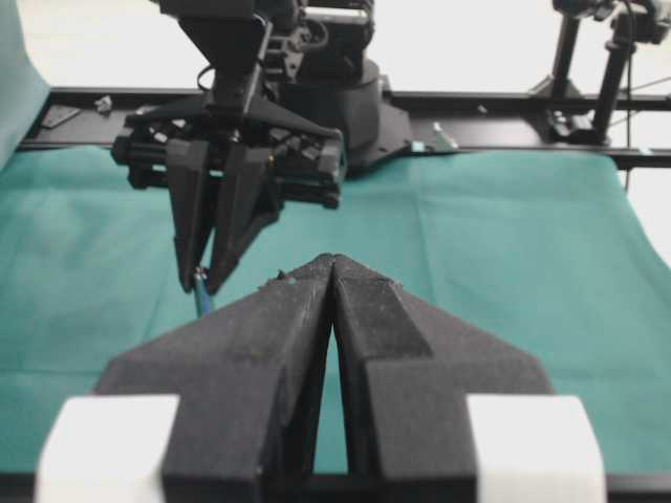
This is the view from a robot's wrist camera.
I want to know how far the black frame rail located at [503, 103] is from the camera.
0.773 m
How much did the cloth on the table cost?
I can't tell the cloth's price from this photo.
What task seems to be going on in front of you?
Handling a small object with a robot arm
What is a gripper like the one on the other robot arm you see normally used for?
It is normally used for grasping and holding objects.
